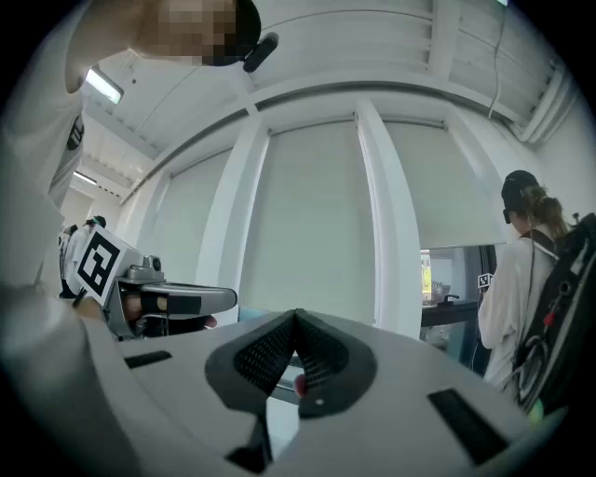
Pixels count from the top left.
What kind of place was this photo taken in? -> It was taken indoors, in a room with white pillars, pale blinds and a white ceiling.
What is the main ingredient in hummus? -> Chickpeas
Can you estimate how far the panel located at (x=312, y=215) is from pixel (x=312, y=301) (inches)? Digits only. -> 17.4
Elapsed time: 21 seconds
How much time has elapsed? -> The elapsed time is 21 seconds.
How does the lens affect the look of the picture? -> The wide fisheye view makes straight lines bend and leaves the corners dark.
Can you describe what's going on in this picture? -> A gripper with dark, ridged fingers points into a bright room, and a person in a white top stands close by on the left near another device with a black and white square marker. On the right, someone in a dark cap with a large dark backpack faces away, and more people can be seen in the far left background.
